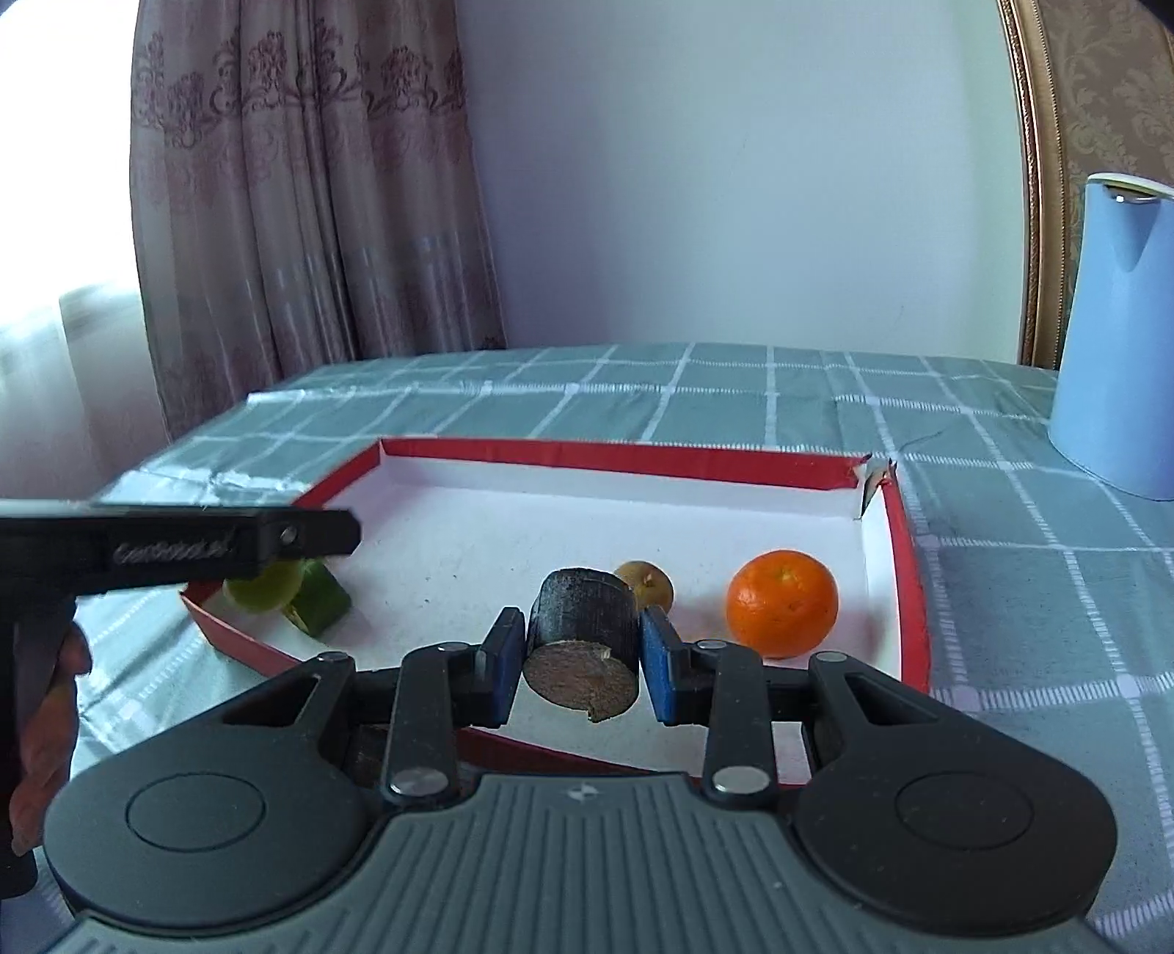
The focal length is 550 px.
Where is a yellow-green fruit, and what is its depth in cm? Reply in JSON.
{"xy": [650, 584], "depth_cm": 21.6}
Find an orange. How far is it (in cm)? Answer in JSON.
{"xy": [784, 597], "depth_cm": 18.7}
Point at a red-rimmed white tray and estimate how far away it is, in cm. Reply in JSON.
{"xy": [467, 525], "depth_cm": 31.2}
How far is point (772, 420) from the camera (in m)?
0.402
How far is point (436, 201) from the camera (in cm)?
117.6
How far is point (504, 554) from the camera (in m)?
0.284
